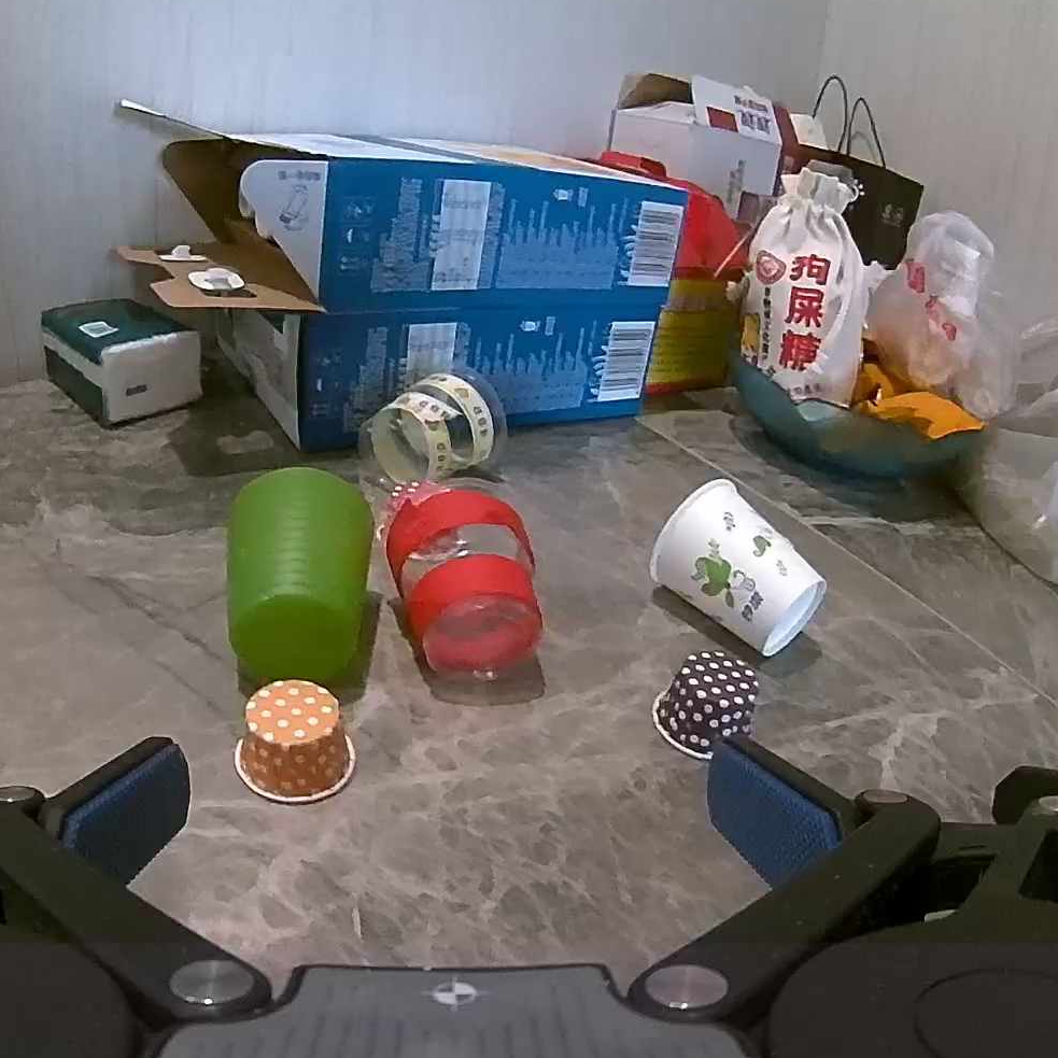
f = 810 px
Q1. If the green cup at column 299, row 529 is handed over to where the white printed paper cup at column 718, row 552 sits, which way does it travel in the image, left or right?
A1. Right

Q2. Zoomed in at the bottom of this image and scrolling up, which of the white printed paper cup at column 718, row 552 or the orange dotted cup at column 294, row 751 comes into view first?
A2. The orange dotted cup

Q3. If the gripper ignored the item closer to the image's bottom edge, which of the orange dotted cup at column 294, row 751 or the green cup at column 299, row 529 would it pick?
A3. The green cup

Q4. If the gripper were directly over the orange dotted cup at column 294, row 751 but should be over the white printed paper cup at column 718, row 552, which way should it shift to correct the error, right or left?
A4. Right

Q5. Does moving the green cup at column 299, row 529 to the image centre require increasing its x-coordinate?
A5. Yes

